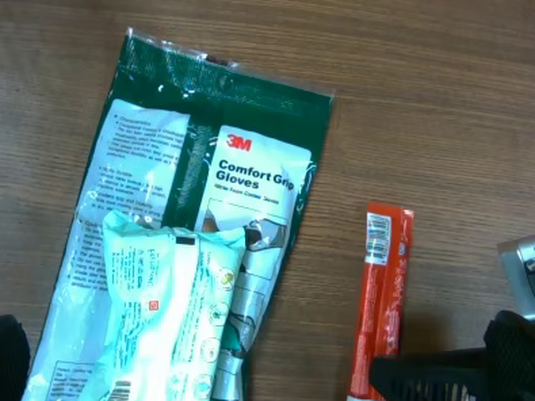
What is the depth gap between the gripper fingertips and the green packet at pixel (206, 151), along the approach direction only, in mm? 182 mm
Say whether the green packet at pixel (206, 151) is left of the gripper. (yes/no) yes
